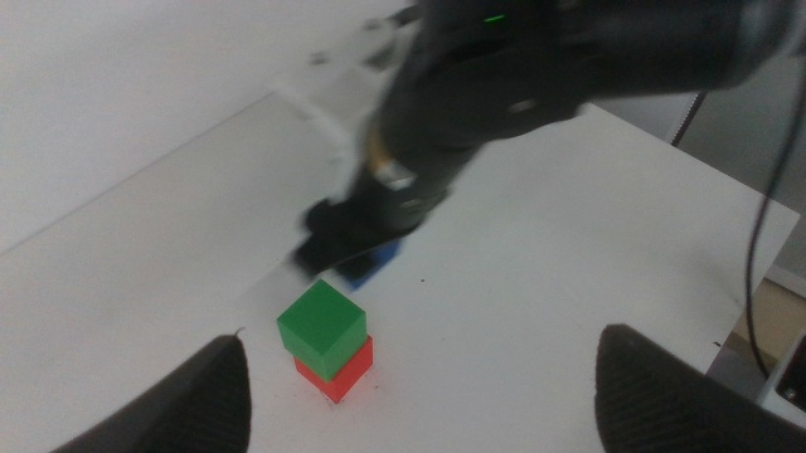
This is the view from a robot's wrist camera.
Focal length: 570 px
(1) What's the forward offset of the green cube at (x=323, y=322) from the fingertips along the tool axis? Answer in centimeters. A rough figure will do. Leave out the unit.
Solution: 29
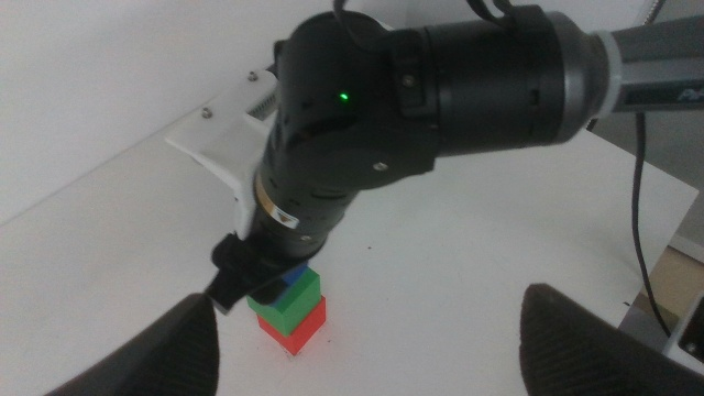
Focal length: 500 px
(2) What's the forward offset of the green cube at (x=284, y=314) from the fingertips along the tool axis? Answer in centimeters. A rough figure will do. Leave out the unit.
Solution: 27
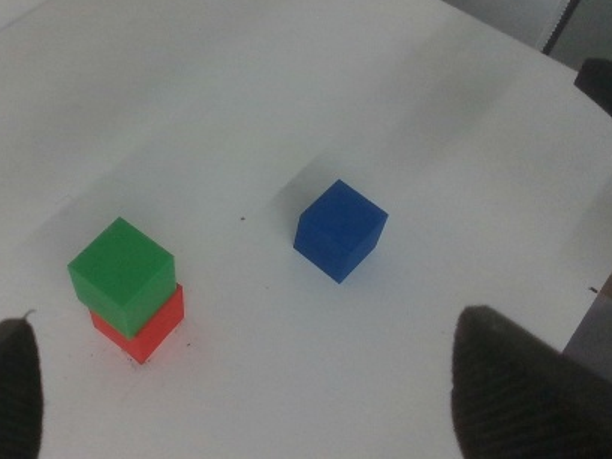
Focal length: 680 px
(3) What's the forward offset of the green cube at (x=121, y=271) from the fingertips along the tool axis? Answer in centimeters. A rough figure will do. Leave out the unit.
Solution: 29
